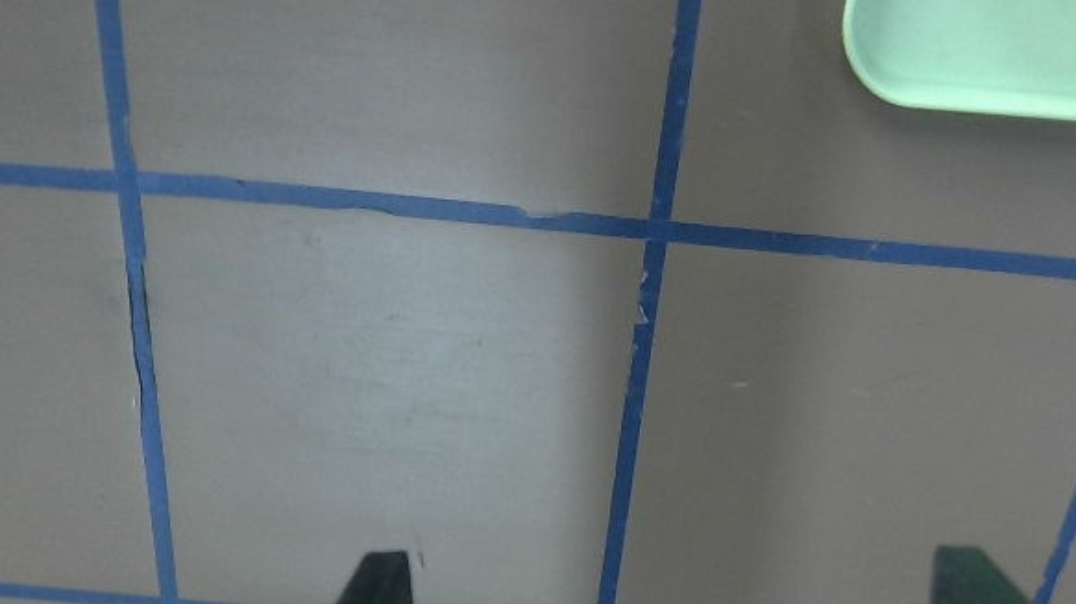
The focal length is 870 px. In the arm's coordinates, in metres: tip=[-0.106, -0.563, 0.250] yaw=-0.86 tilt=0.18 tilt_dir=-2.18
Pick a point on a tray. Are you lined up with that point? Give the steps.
Tray: pixel (995, 17)
Where the gripper would land: (618, 238)
Gap right in the picture ≈ 0.159 m
Gap up in the picture ≈ 0.091 m
Picture right, in the arm's axes = (cos(yaw), sin(yaw)) = (cos(-0.86), sin(-0.86)) = (0.652, -0.758)
Picture up, in the arm's axes = (-sin(yaw), cos(yaw)) = (0.758, 0.652)
Move = gap right × picture right + gap up × picture up = 0.159 × (0.652, -0.758) + 0.091 × (0.758, 0.652) = (0.173, -0.061) m
Goal = tip + move = (-0.106, -0.563) + (0.173, -0.061) = (0.067, -0.624) m
Length of the move = √(0.173² + (-0.061)²) = 0.183 m
Lined up (within 0.02 m)? 0.183 ≥ 0.02, so no
